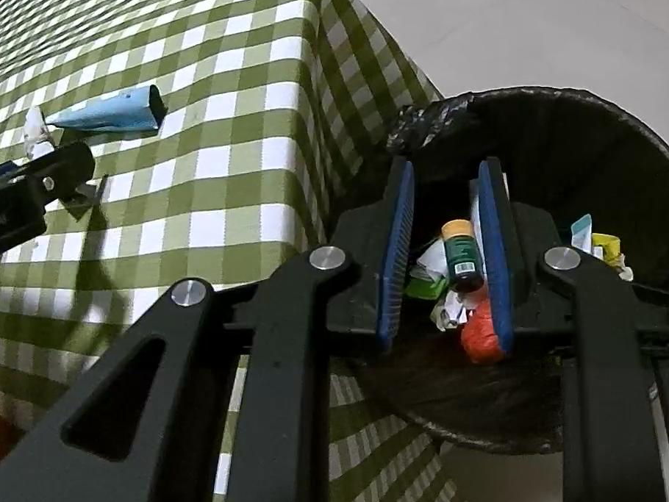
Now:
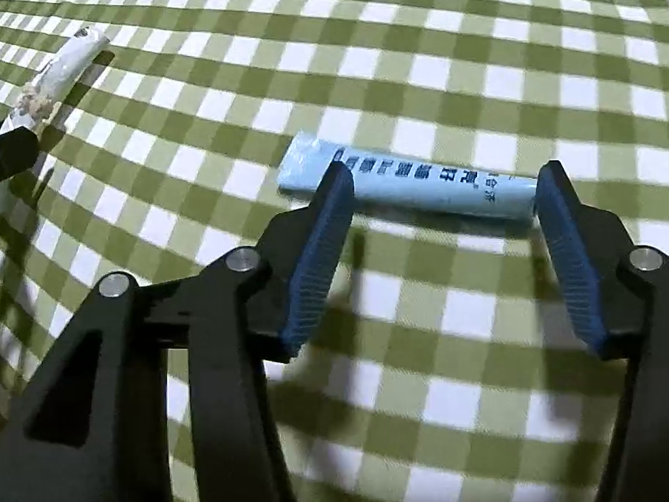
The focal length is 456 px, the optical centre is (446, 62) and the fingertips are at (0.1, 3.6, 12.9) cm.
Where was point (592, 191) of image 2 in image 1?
[187, 92]
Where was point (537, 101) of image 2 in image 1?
[169, 53]
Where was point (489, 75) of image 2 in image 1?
[147, 50]
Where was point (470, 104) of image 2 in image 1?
[135, 72]
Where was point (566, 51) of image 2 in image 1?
[192, 16]
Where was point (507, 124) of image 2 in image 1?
[152, 74]
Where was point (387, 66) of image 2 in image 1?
[99, 69]
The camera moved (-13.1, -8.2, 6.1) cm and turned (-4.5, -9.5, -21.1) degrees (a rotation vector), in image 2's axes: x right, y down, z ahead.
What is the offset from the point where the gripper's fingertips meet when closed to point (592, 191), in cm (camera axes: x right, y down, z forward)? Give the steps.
Same point in image 1: (187, 92)
Lens distortion: too large to triangulate
Depth ~ 14.1 cm
Right of the camera ~ 4.8 cm
Down from the camera ~ 4.3 cm
Offset = (right, down, depth) - fingertips = (4.8, 4.3, 14.1) - (0.1, 3.6, 12.9) = (4.7, 0.7, 1.2) cm
If I closed now, would that point be between the fingertips? maybe
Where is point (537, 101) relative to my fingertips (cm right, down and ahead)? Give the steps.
Same point in image 1: (169, 53)
Lens distortion: too large to triangulate
Depth ~ 16.6 cm
Right of the camera = (x - centre x) * depth / focal length = (537 - 446) * 16.6 / 456 = 3.3 cm
Down from the camera = (y - centre y) * depth / focal length = (101 - 62) * 16.6 / 456 = 1.4 cm
Offset = (right, down, depth) - fingertips = (3.3, 1.4, 16.6) - (0.1, 3.6, 12.9) = (3.2, -2.2, 3.7) cm
If I closed now, would that point be between the fingertips? no
